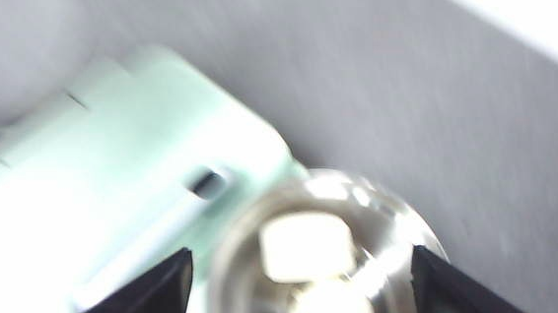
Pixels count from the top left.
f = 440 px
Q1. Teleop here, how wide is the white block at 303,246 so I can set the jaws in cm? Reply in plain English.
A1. 6.3cm or so.

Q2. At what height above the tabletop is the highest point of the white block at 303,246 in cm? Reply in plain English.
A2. It reaches 13.3cm.

